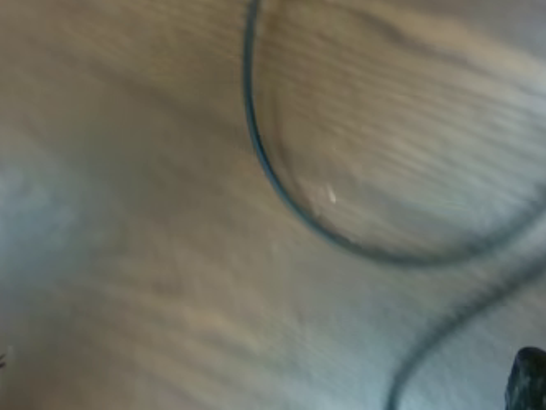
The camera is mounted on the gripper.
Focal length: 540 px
Operator: how far away is the spot at pixel (471,402) from the spot at pixel (346,394)
A: 1.2 cm B: 5.2 cm C: 3.2 cm D: 2.0 cm
Robot: B
Operator: how far away is the spot at pixel (520,214) from the spot at pixel (56,153)
A: 26.5 cm B: 12.2 cm
Robot: A
Operator: how far away is the spot at pixel (428,279) from the spot at pixel (444,48)
A: 13.0 cm B: 9.1 cm
Robot: B
Operator: What's the range from the camera to the spot at pixel (56,153)?
A: 33.0 cm B: 65.5 cm
Robot: A
Operator: Report the depth value at the spot at pixel (56,344).
A: 17.7 cm B: 9.3 cm C: 33.8 cm D: 4.9 cm
Robot: C
Operator: how far away is the spot at pixel (444,48) from the camera in this shot
A: 9.0 cm B: 20.9 cm C: 5.9 cm D: 13.7 cm
Robot: B
Operator: How far is the spot at pixel (346,394) from me, looking through this camera?
A: 47.1 cm B: 23.8 cm C: 12.1 cm
Robot: B
